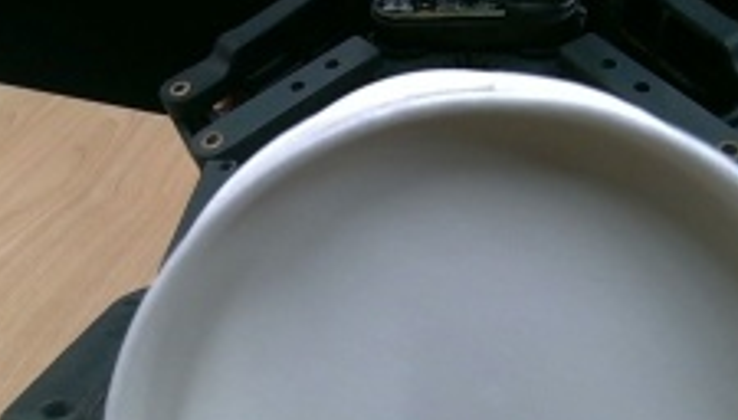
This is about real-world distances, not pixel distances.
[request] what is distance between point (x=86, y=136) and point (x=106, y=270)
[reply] roughly 0.148 metres
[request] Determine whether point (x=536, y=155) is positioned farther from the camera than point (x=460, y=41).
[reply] no
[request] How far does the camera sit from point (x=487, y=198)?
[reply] roughly 0.071 metres
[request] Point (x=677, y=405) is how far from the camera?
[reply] roughly 0.070 metres
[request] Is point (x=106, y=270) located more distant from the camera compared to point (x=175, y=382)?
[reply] yes
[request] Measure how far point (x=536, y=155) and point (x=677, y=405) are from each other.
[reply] roughly 0.029 metres
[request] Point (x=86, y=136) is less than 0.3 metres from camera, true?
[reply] no
